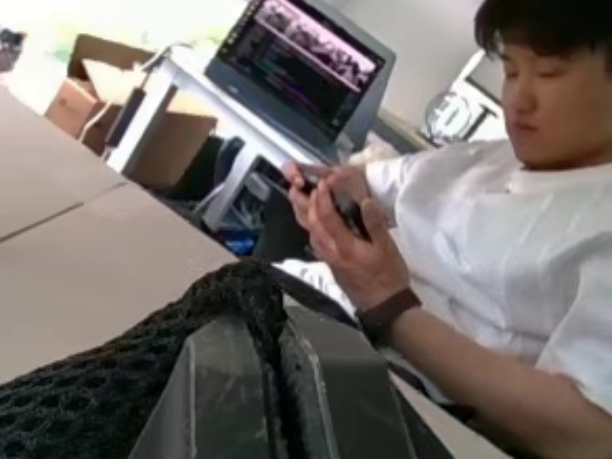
is the point at (552, 45) further away than 68 centimeters from cam Yes.
Estimate how far from the lens the seated person at pixel (543, 279) is. 93.6 centimeters.
Check which of the point at (531, 384) and the point at (265, 294) is farther from the camera. The point at (531, 384).
Say the depth of the point at (443, 338). 89.8 centimeters.
